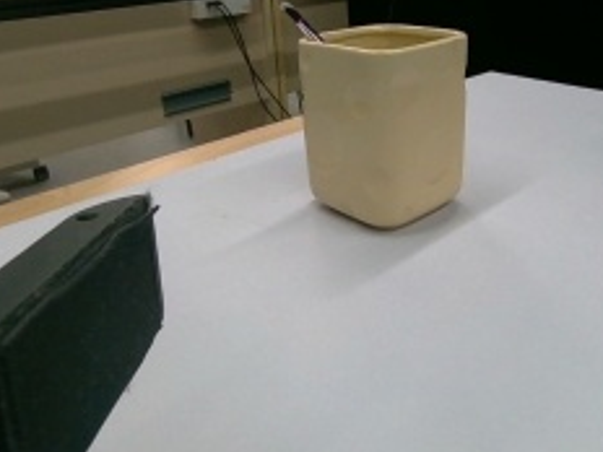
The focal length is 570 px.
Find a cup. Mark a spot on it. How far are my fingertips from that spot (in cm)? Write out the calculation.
Where the fingertips would meet: at (410, 219), depth ≈ 11.4 cm
Cup: at (383, 71), depth ≈ 29.7 cm
Ahead = object depth - fingertip depth = 29.7 - 11.4 = 18.3 cm
Right of the fingertips ≈ 0.2 cm
Down from the fingertips ≈ -6.6 cm
Total distance = √(ahead² + right² + down²) = √(18.3² + 0.2² + (-6.6)²) = 19.5 cm
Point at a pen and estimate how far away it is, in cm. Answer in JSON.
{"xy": [313, 37], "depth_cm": 33.4}
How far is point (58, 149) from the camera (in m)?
1.366
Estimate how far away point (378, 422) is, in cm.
20.8
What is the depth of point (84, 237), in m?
0.078
